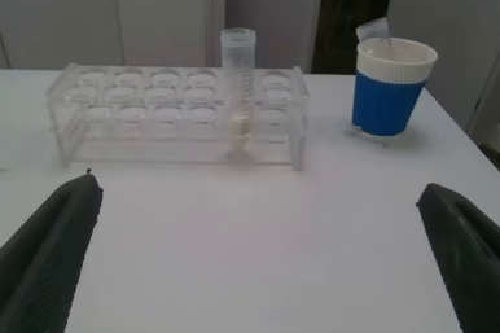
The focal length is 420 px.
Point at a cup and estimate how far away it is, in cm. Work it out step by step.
Pixel: (397, 60)
Edges: (390, 137), (398, 39)
Apparent size = sqrt((398 - 390)**2 + (137 - 39)**2) = 98 px
Physical size ~ 10.1 cm
Depth = focal length * physical size / apparent size = 420 * 10.1 / 98 = 43.3 cm
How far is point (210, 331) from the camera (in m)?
0.273
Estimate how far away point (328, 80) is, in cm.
58.3
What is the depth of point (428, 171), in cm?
41.7
